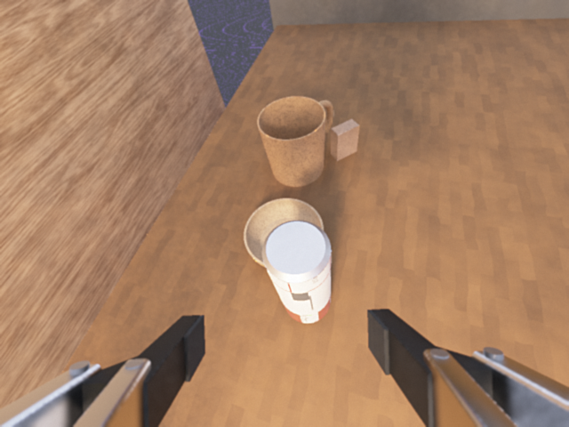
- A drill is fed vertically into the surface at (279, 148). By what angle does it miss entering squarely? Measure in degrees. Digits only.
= 88
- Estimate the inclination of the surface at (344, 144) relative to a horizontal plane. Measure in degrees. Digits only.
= 90
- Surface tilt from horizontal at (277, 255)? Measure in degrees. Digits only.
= 0
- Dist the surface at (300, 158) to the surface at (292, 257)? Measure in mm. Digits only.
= 191
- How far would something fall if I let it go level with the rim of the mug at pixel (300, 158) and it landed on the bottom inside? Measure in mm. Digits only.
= 87
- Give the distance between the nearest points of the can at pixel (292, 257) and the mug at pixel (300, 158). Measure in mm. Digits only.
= 139
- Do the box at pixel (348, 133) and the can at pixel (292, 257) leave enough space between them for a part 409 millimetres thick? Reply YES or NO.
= NO
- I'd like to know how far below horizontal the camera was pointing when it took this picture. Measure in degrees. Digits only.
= 55
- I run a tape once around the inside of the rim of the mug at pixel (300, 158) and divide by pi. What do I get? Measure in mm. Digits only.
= 86
